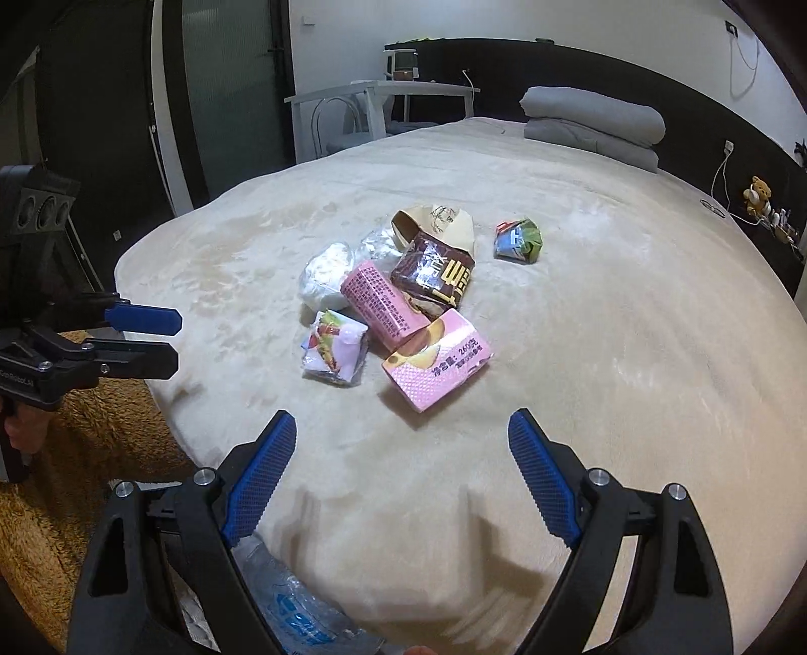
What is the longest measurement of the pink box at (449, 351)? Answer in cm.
About 6.1cm, I think.
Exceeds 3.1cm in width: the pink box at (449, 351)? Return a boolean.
true
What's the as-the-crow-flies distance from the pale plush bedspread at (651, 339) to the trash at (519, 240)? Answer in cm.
16.3cm
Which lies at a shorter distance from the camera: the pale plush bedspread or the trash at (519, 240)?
That's the pale plush bedspread.
